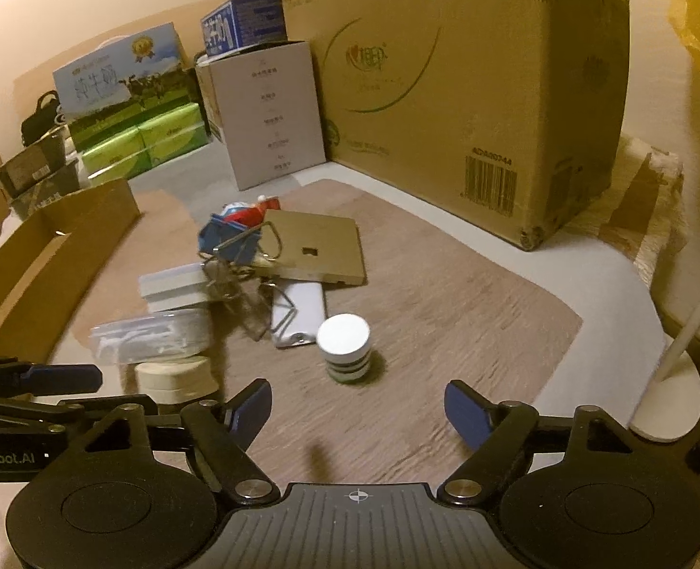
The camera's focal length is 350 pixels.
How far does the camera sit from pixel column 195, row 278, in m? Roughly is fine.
0.23 m
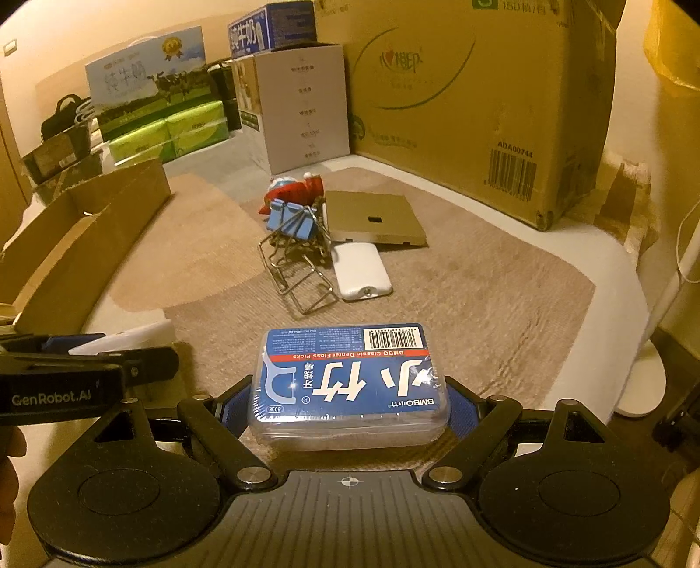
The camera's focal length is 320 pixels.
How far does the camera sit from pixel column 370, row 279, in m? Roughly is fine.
0.25 m
